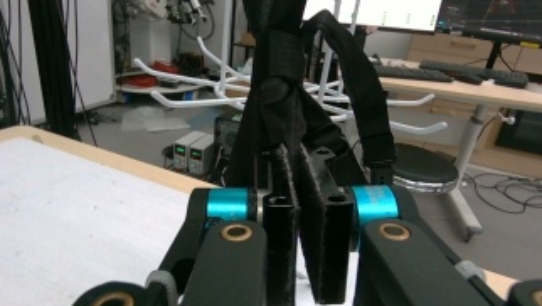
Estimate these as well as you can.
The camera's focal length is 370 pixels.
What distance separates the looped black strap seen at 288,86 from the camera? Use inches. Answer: 5.8 in.
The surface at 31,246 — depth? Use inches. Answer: 14.8 in.
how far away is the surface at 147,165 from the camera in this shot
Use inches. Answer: 22.7 in.
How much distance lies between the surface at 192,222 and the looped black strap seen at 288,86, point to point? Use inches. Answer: 3.2 in.
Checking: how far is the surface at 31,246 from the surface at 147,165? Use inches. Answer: 8.8 in.
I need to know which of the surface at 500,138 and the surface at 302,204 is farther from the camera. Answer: The surface at 500,138.
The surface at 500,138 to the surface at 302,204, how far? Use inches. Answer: 108.5 in.
